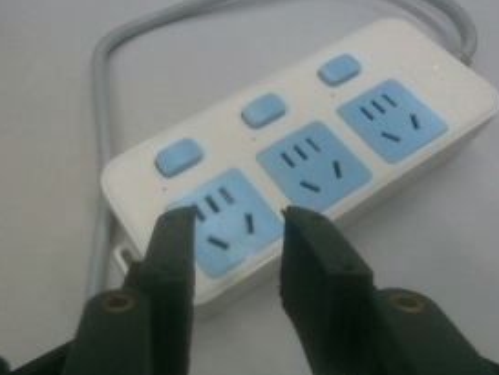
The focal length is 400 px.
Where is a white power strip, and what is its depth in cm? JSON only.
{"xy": [302, 165], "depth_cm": 15.7}
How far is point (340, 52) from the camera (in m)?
0.184
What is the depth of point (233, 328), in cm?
16.0
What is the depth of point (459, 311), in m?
0.160
